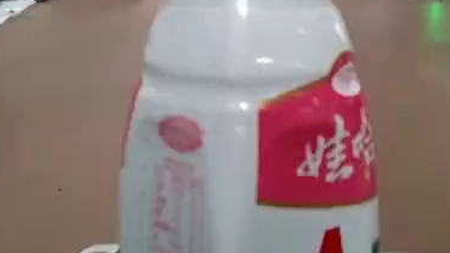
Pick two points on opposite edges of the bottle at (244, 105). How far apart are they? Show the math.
Real size ≈ 4.8 cm
Edge pixels: (133, 105), (365, 105)
Size in the image = 365 - 133 = 232 px
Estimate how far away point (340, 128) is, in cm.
8.9
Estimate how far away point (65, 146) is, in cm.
47.8
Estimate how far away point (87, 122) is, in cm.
53.1
